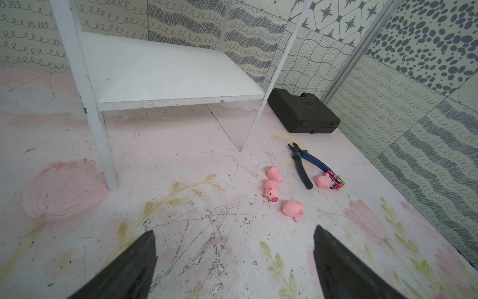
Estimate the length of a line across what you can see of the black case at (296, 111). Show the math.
Physical size ≈ 26.0 cm
Endpoints: (271, 108), (339, 118)
Apparent size = √((339 - 271)² + (118 - 108)²) = 69 px
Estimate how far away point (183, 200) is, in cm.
31.3
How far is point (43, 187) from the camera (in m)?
0.26
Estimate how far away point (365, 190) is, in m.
0.50
